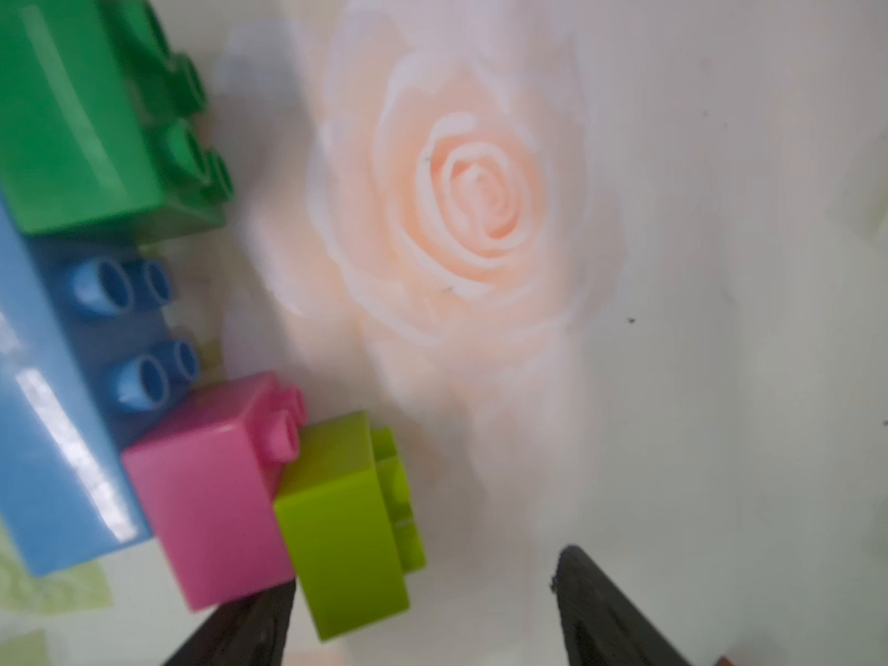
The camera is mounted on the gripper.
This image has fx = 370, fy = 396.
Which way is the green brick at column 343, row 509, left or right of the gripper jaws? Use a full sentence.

Relative to the end effector, the green brick at column 343, row 509 falls on the left.

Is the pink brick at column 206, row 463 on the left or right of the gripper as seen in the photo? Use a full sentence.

To center on the pink brick at column 206, row 463, the arm must translate left.

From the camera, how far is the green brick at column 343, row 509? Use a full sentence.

Relative to the camera, the green brick at column 343, row 509 sits at a depth of 7.5 centimetres.

